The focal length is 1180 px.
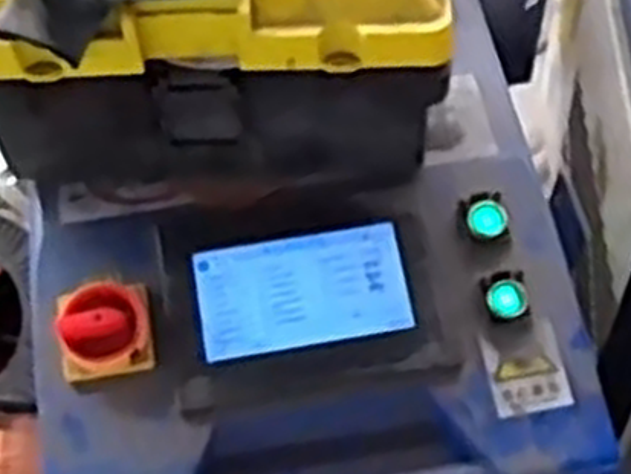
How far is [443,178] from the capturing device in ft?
3.031

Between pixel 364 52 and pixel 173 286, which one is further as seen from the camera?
pixel 173 286

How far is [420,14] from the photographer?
78.5cm

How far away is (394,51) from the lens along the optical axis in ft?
2.616

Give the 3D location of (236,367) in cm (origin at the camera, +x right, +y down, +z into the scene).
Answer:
(-5.8, 9.5, 86.8)

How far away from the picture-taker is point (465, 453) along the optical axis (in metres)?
0.853

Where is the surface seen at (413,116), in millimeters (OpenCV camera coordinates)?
(73, -89, 880)

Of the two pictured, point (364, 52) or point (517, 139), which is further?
point (517, 139)

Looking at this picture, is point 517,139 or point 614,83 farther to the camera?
point 614,83

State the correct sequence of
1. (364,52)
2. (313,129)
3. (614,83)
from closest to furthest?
(364,52), (313,129), (614,83)

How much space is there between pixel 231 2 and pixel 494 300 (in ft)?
0.960

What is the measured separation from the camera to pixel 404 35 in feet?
2.590

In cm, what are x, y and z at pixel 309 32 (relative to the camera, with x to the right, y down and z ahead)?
(-0.4, -13.7, 78.9)

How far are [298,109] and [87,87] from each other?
0.502ft

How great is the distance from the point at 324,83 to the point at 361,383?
0.720ft

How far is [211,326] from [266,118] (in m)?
0.159

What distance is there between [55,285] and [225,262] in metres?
0.132

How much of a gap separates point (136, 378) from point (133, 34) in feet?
0.822

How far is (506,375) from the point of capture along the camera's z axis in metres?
0.866

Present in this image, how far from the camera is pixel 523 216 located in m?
0.916

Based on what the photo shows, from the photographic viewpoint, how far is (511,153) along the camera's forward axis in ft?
3.094

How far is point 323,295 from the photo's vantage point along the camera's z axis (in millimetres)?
891

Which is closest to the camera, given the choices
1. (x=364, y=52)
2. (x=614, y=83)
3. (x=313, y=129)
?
(x=364, y=52)
